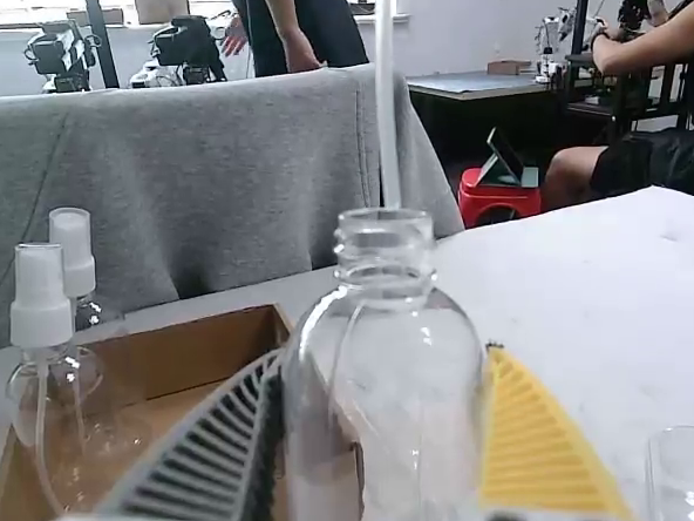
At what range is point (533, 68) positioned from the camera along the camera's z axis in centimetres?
205.9

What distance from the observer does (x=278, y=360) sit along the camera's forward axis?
0.12m

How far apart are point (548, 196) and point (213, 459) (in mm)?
1725

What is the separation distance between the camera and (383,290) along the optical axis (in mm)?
97

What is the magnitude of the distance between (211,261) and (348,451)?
1.292ft

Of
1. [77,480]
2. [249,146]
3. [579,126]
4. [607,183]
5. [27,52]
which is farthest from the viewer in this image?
[579,126]

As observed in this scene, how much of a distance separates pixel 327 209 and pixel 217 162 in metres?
0.12

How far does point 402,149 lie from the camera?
506 millimetres

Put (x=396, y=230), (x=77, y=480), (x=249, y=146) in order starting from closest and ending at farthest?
(x=396, y=230), (x=77, y=480), (x=249, y=146)

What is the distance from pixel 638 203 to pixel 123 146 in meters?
0.57

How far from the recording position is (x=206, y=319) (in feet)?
1.18

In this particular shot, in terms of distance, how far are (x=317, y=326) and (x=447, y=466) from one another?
0.04 metres

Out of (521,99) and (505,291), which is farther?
(521,99)

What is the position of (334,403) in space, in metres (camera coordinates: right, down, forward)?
(-0.002, 0.027, 0.099)

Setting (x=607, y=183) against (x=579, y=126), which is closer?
(x=607, y=183)

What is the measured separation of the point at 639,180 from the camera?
4.435 feet

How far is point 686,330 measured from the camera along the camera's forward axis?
396 mm

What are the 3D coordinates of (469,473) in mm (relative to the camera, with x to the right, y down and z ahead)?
(23, 40, 99)

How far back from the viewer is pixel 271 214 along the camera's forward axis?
47.0cm

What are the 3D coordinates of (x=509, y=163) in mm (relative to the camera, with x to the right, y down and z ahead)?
(507, -302, 1638)

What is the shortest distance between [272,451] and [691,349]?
381 millimetres

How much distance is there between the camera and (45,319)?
233 mm

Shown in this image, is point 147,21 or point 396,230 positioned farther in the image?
point 147,21
